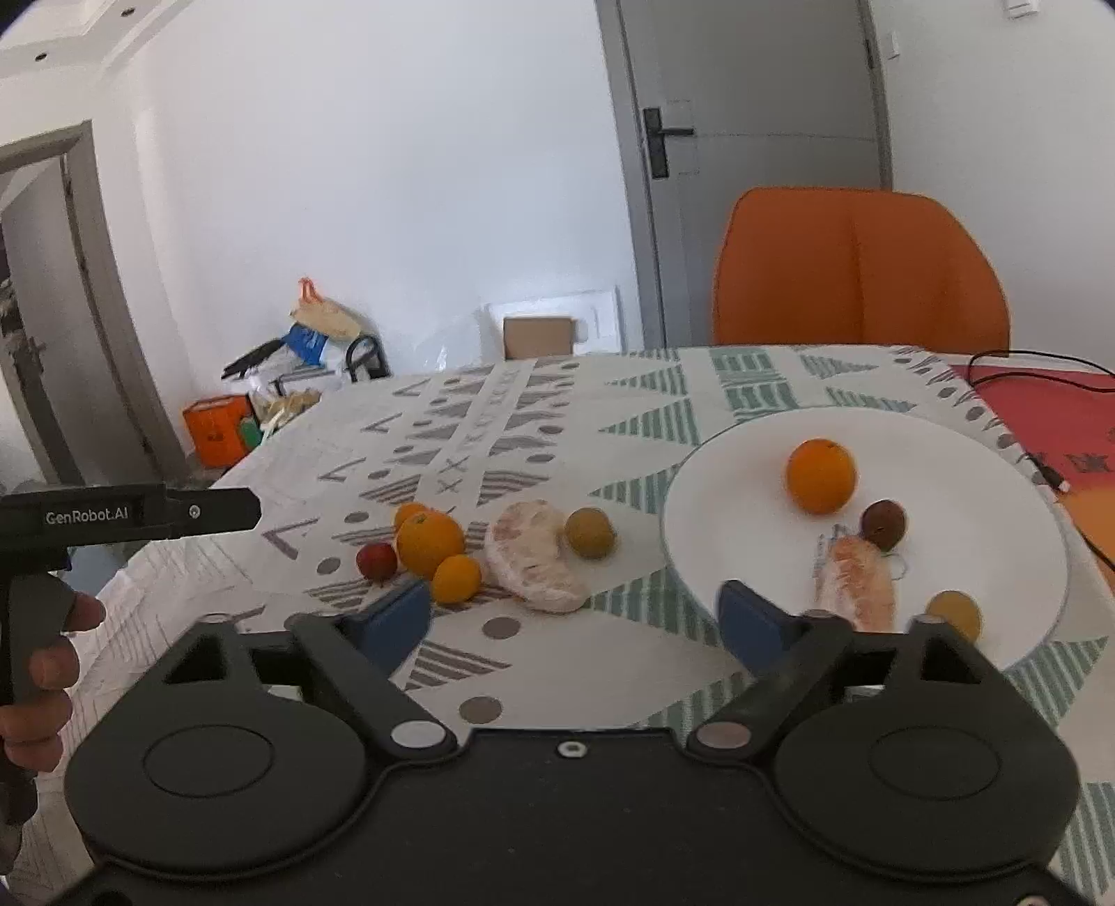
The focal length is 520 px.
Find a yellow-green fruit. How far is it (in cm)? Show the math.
Location: (590, 532)
Edges: (570, 514), (610, 555)
Size in pixels = sqrt((610 - 570)^2 + (555 - 514)^2) = 57 px
Actual size ≈ 3.1 cm
Depth = focal length * actual size / size in pixels = 520 * 3.1 / 57 = 28.3 cm
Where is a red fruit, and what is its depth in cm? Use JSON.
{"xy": [376, 559], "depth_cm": 28.0}
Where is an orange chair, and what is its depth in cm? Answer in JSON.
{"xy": [860, 268], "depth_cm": 66.6}
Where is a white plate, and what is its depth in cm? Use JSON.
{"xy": [704, 515], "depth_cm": 25.3}
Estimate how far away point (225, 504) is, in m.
0.198
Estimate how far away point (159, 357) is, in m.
2.020
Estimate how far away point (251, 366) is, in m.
1.807
